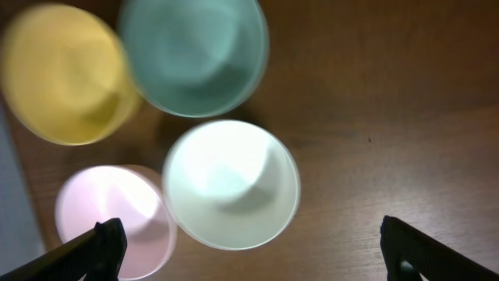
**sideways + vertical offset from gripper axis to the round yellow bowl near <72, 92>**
left: 191 millimetres, up: 5 millimetres

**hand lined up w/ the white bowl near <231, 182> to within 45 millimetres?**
no

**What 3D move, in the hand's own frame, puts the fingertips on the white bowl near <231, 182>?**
left: 18 millimetres, down: 83 millimetres, forward: 156 millimetres

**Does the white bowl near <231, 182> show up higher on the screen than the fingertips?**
yes

